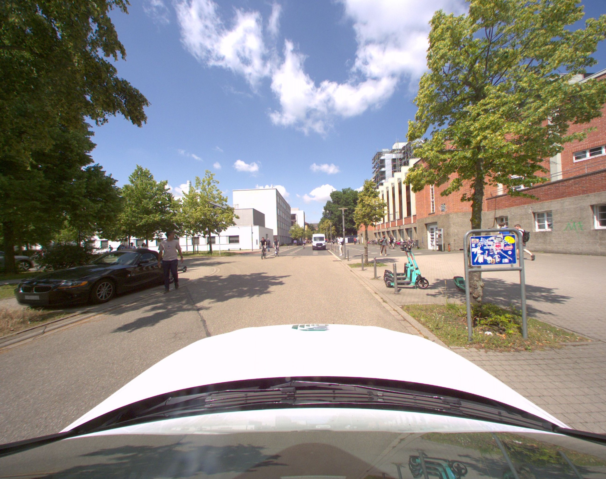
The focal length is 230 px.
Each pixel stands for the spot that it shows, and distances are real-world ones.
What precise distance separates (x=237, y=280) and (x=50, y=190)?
11415 mm

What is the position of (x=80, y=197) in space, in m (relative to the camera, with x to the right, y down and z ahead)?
(-11.15, -1.95, 11.14)

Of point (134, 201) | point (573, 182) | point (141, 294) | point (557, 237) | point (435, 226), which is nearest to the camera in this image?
point (141, 294)

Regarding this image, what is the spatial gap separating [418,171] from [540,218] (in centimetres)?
1549

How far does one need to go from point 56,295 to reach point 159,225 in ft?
73.5

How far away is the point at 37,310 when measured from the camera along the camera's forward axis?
480 centimetres

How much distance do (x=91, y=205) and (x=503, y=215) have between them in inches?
1003

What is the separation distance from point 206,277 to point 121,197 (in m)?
9.61

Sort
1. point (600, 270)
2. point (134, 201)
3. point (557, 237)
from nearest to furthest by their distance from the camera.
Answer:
1. point (600, 270)
2. point (557, 237)
3. point (134, 201)

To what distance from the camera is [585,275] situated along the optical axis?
6.84m

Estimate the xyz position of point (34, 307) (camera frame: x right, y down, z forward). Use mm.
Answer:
(-5770, 1458, 4806)

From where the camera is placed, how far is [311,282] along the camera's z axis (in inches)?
314

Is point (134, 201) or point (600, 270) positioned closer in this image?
point (600, 270)

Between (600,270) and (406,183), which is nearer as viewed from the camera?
(406,183)

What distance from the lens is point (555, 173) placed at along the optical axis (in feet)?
49.4

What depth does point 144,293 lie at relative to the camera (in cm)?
661

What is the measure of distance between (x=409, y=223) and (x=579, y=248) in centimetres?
1961

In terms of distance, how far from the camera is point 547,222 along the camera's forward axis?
15029mm

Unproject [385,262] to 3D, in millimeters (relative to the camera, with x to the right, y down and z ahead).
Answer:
(4533, 1388, 13116)

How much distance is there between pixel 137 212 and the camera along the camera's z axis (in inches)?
887

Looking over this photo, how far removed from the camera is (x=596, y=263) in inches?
345

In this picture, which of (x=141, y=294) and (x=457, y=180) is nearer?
(x=457, y=180)

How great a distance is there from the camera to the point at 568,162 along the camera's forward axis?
48.0 feet
